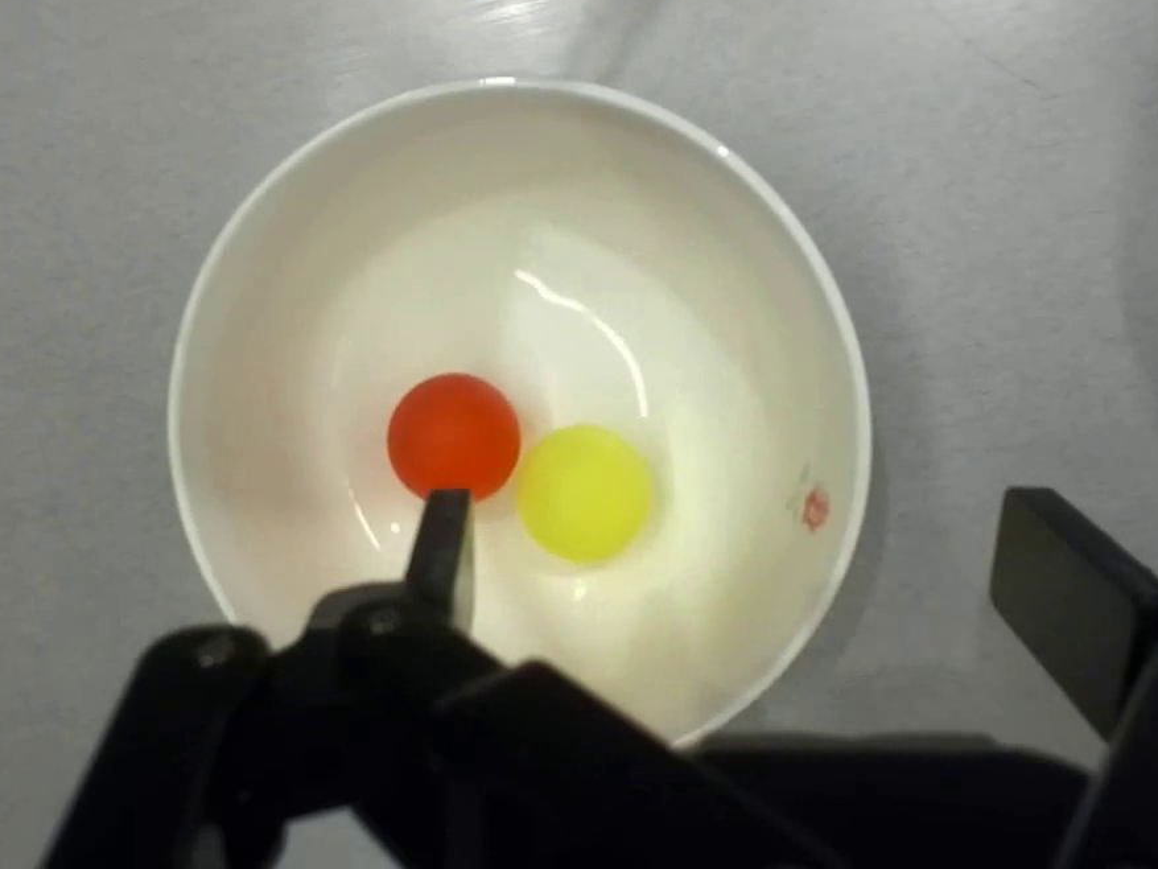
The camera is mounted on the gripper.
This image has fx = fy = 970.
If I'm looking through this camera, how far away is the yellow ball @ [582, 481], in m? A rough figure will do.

0.30 meters

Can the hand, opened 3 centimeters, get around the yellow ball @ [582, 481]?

no

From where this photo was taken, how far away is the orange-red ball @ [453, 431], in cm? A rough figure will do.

28 centimeters

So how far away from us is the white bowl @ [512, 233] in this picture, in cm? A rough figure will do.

29 centimeters

